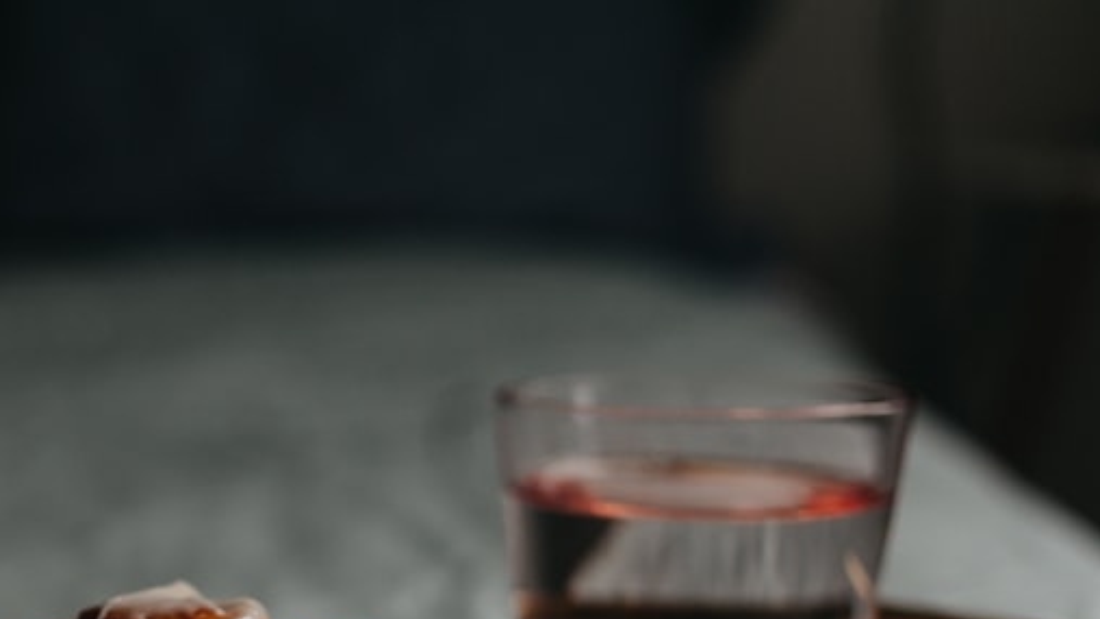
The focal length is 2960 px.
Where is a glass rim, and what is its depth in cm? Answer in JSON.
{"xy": [704, 398], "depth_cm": 61.6}
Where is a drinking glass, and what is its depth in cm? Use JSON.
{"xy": [695, 611], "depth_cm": 53.3}
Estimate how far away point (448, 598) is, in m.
0.71
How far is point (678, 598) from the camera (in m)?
0.53
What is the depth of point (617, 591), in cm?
53.9
